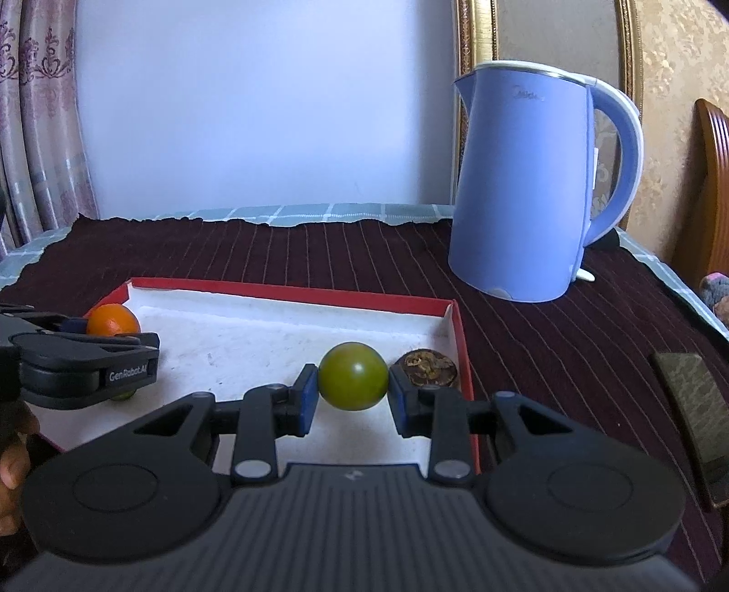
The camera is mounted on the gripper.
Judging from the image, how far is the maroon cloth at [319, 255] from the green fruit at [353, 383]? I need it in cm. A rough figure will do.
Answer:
30 centimetres
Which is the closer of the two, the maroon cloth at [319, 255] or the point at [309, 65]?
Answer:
the maroon cloth at [319, 255]
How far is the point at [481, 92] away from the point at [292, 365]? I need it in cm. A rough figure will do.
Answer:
30 centimetres
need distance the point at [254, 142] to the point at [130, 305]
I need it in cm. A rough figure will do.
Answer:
63 centimetres
